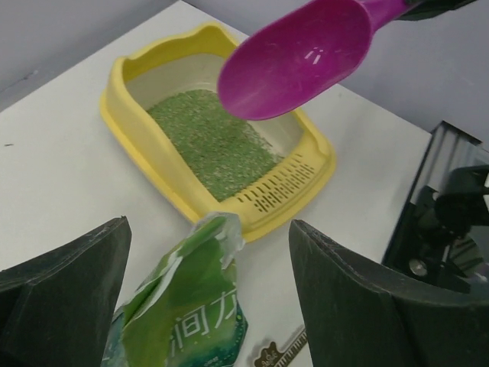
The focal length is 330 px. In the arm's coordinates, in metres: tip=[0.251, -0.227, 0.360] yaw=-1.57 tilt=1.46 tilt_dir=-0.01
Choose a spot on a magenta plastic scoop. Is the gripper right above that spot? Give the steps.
Magenta plastic scoop: at (305, 53)
Where the gripper would land: (189, 309)
Gap right in the image ≈ 0.063 m
Gap up in the image ≈ 0.138 m
Image right, in the arm's axes = (cos(yaw), sin(yaw)) = (cos(-1.57), sin(-1.57)) = (0.001, -1.000)
Image up, in the arm's axes = (-sin(yaw), cos(yaw)) = (1.000, 0.001)
Move = gap right × image right + gap up × image up = 0.063 × (0.001, -1.000) + 0.138 × (1.000, 0.001) = (0.138, -0.063) m
Goal = tip + move = (0.251, -0.227) + (0.138, -0.063) = (0.389, -0.290) m
Distance to move = √(0.138² + (-0.063)²) = 0.152 m
Lined up (within 0.02 m)? 0.152 ≥ 0.02, so no
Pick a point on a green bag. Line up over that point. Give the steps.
Green bag: at (179, 328)
Where the gripper would land: (189, 309)
Gap right in the image ≈ -0.008 m
Gap up in the image ≈ -0.013 m
Image right, in the arm's axes = (cos(yaw), sin(yaw)) = (cos(-1.57), sin(-1.57)) = (0.001, -1.000)
Image up, in the arm's axes = (-sin(yaw), cos(yaw)) = (1.000, 0.001)
Move = gap right × image right + gap up × image up = -0.008 × (0.001, -1.000) + (-0.013) × (1.000, 0.001) = (-0.013, 0.008) m
Goal = tip + move = (0.251, -0.227) + (-0.013, 0.008) = (0.238, -0.219) m
Distance to move = √((-0.013)² + 0.008²) = 0.015 m
Lined up already (within 0.02 m)? 0.015 < 0.02, so yes
